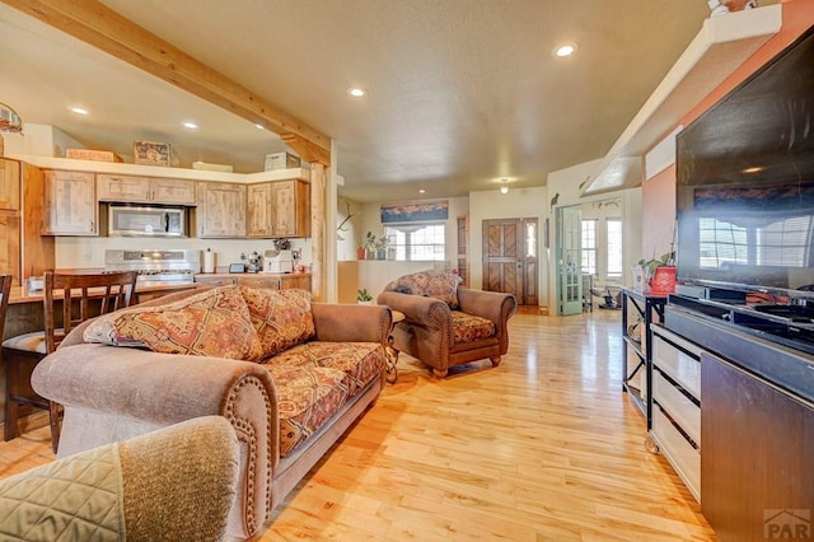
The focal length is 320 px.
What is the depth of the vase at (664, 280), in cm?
201.6
